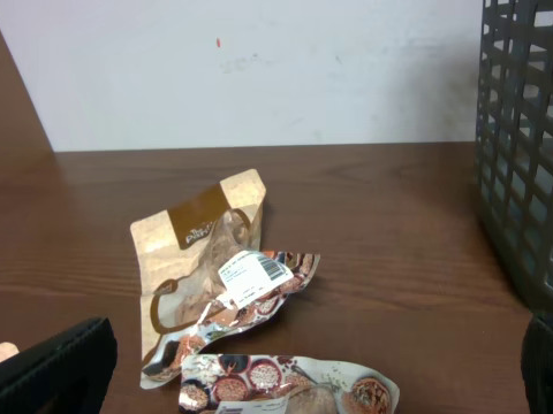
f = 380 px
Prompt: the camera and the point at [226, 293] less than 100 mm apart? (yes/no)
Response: No

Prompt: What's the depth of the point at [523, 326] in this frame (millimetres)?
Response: The depth is 282 mm.

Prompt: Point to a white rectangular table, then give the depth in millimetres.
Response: No white rectangular table in view, so I can't say.

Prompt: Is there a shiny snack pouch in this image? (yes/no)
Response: Yes

